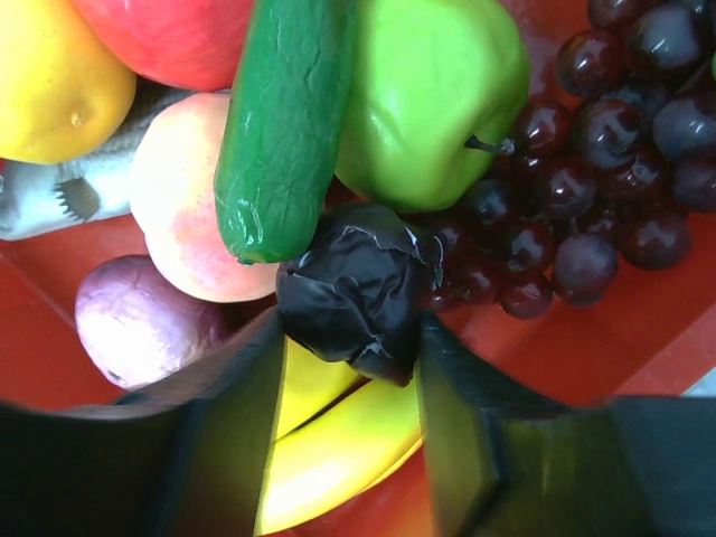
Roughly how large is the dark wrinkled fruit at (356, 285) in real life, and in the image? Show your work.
Physical size ≈ 4.9 cm
Opposite edges: (332, 362), (382, 206)
Size in pixels = √((382 - 332)² + (362 - 206)²) = 164 px
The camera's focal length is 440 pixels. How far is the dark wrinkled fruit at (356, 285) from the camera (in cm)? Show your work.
Distance = focal length × physical size / size in pixels = 440 × 4.9 / 164 = 13.1 cm
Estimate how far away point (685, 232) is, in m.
0.138
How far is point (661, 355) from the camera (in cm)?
12.6
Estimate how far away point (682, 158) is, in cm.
13.0
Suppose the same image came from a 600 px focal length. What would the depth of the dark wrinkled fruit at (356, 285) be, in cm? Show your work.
Distance = focal length × physical size / size in pixels = 600 × 4.9 / 164 = 17.9 cm
